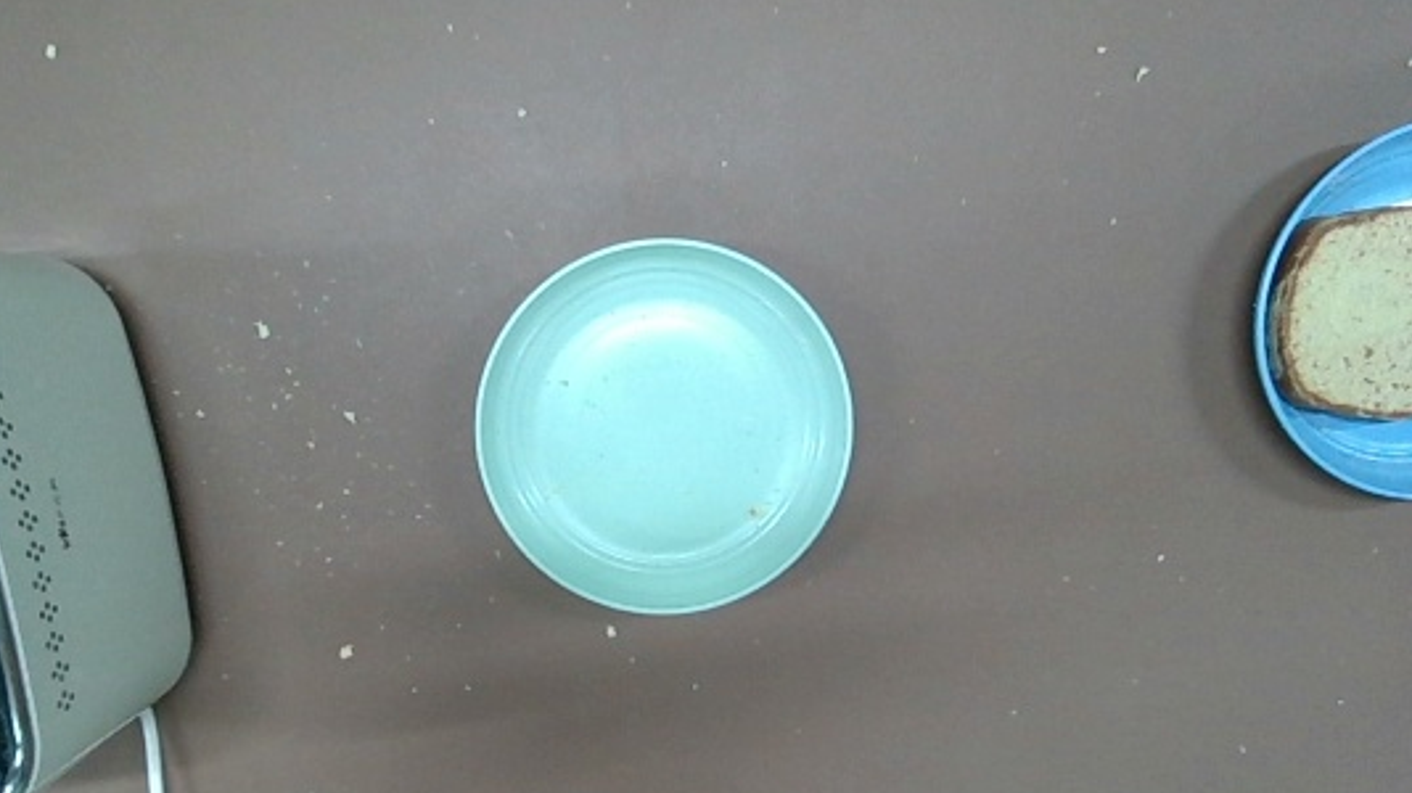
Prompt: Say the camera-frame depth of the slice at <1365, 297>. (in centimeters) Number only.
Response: 52.7

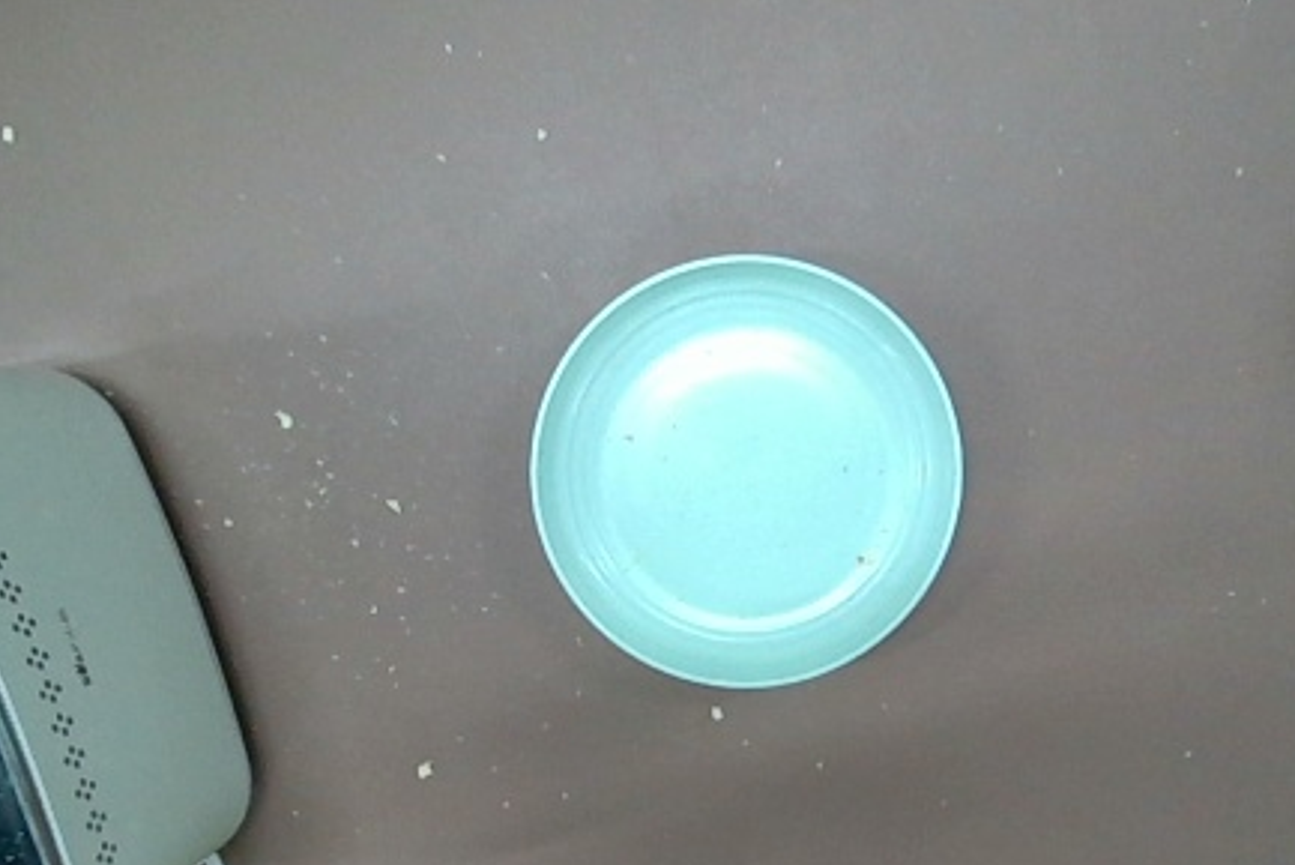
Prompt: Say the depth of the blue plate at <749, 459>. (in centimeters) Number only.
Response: 55.1

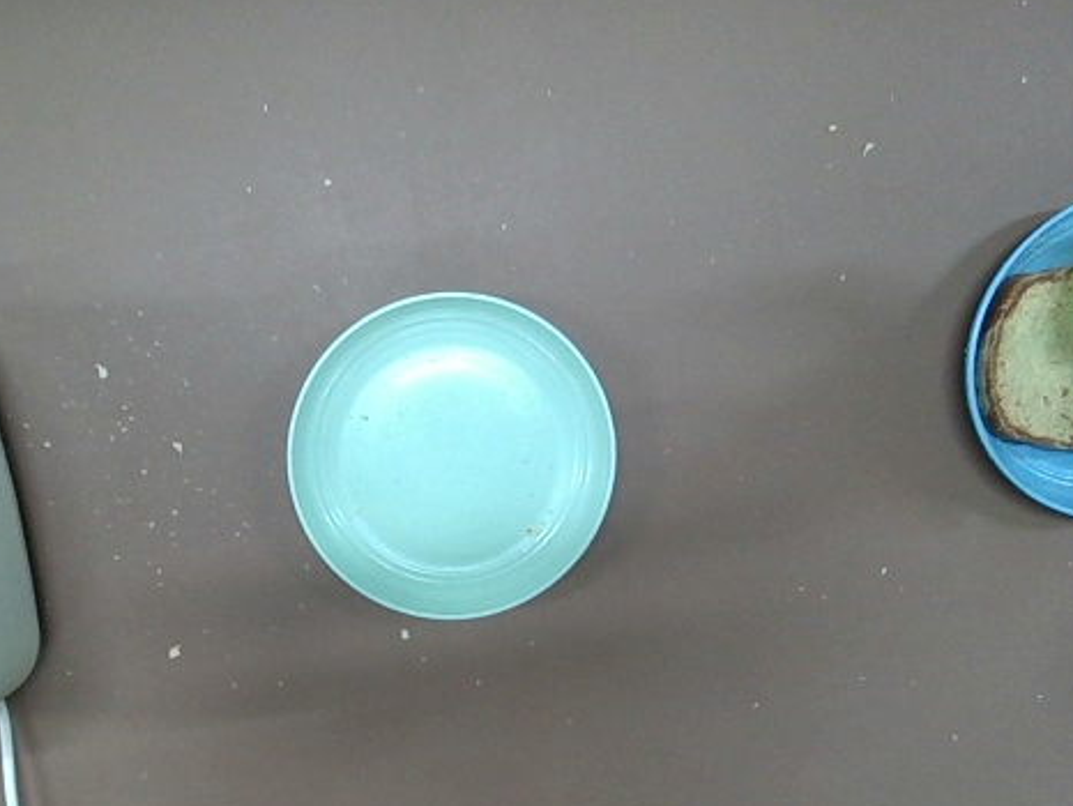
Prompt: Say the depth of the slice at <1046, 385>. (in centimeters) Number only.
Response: 53.2

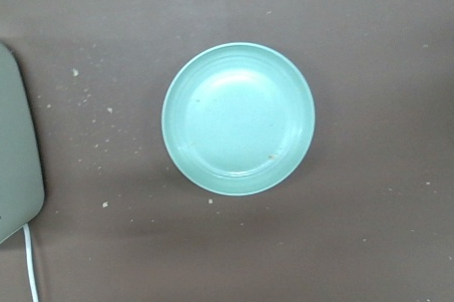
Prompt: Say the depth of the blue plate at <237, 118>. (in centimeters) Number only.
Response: 52.2

